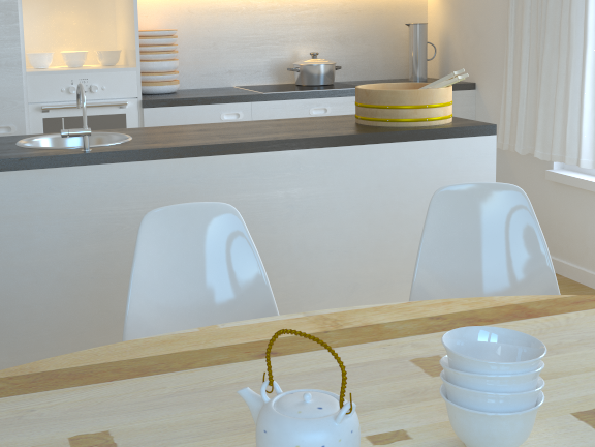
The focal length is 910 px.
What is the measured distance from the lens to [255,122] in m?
3.64

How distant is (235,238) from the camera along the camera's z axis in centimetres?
238

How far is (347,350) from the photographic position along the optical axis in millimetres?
1797

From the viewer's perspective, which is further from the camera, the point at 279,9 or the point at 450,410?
the point at 279,9

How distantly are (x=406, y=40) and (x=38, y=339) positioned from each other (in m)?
3.62

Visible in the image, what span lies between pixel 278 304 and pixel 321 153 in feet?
1.82

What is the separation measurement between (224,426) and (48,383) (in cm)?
38

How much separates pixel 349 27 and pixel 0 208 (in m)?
3.34

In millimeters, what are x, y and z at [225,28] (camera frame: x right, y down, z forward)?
(-430, -1168, 5410)

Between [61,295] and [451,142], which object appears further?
[451,142]

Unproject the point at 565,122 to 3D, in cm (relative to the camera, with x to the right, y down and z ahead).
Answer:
(131, -49, 450)

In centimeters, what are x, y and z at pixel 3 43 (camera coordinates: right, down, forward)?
(-145, -88, 442)

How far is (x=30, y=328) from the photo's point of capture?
9.69 feet

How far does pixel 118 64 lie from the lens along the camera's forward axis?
505 centimetres

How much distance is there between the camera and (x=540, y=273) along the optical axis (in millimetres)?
2532

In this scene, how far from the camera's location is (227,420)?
1497 mm

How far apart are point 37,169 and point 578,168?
293cm

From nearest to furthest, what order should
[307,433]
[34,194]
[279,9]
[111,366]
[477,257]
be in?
[307,433] → [111,366] → [477,257] → [34,194] → [279,9]

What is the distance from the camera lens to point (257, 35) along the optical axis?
5.49 meters

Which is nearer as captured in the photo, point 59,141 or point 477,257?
point 477,257

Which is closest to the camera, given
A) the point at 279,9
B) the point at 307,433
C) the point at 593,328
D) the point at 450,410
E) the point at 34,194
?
the point at 307,433

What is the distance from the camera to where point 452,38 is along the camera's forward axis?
5607mm

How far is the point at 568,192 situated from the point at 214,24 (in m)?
2.24
